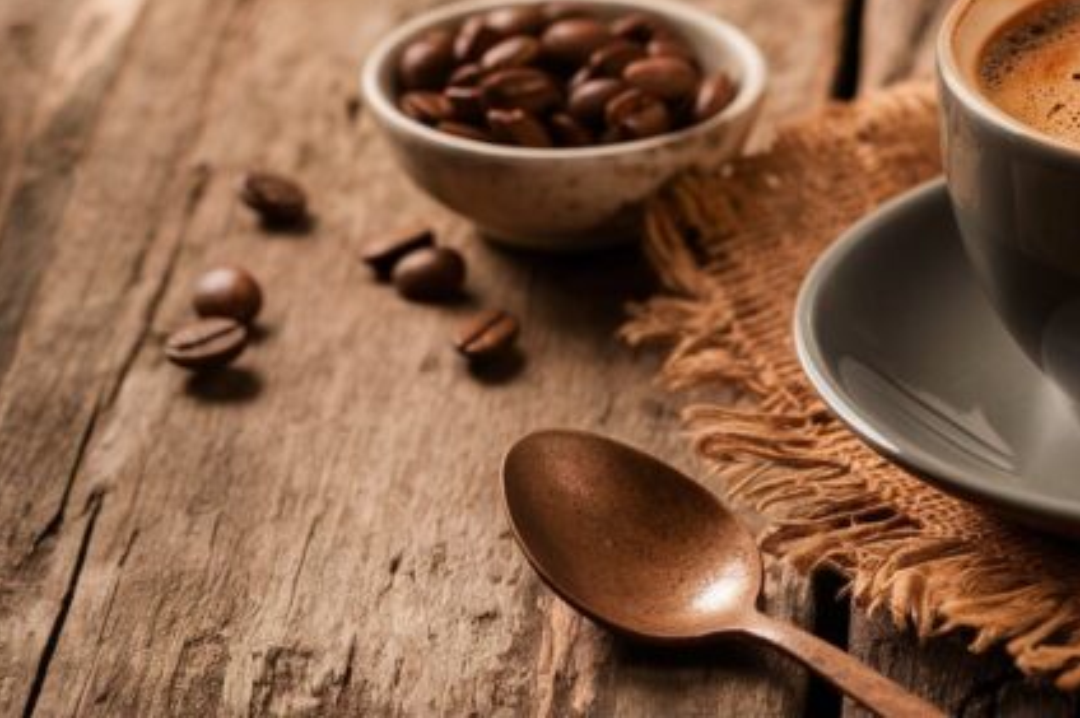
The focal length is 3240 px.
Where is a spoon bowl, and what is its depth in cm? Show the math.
Location: (630, 538)
Opposite edges: (505, 459), (752, 609)
Size in pixels = √((752 − 505)² + (609 − 459)²) = 289 px
Physical size ≈ 4.4 cm
Depth = focal length × physical size / size in pixels = 3240 × 4.4 / 289 = 49.3 cm
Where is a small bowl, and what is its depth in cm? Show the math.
Location: (566, 174)
Opposite edges: (398, 159), (760, 108)
Size in pixels = √((760 − 398)² + (159 − 108)²) = 366 px
Physical size ≈ 6.6 cm
Depth = focal length × physical size / size in pixels = 3240 × 6.6 / 366 = 58.4 cm
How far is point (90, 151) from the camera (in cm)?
64.3
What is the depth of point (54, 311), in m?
0.580
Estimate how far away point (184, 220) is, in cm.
61.9
